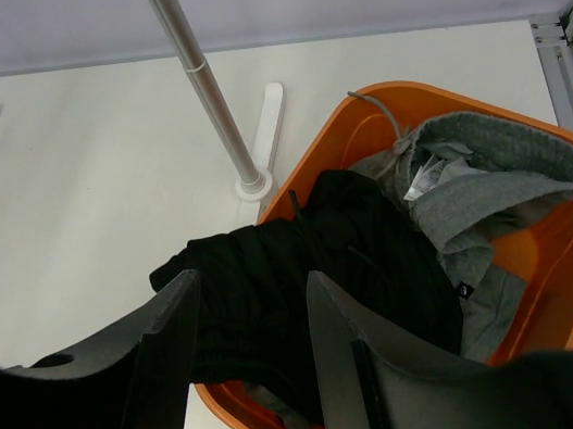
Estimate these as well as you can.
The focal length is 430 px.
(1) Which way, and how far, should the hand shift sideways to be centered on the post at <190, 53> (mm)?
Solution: 56 millimetres to the left
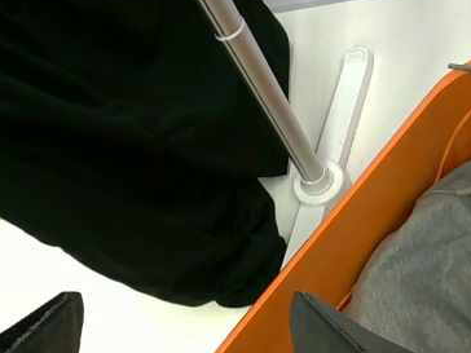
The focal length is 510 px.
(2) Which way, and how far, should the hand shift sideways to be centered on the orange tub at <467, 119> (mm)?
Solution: 225 millimetres to the right
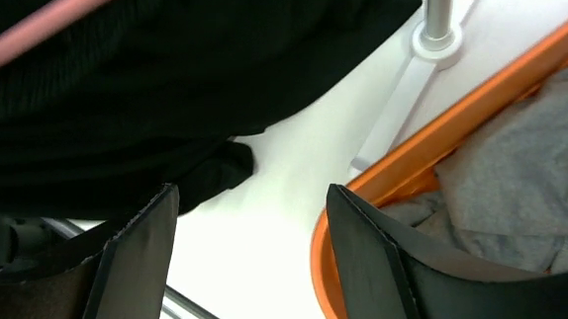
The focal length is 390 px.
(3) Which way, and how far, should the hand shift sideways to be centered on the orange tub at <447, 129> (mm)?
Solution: 156 millimetres to the right
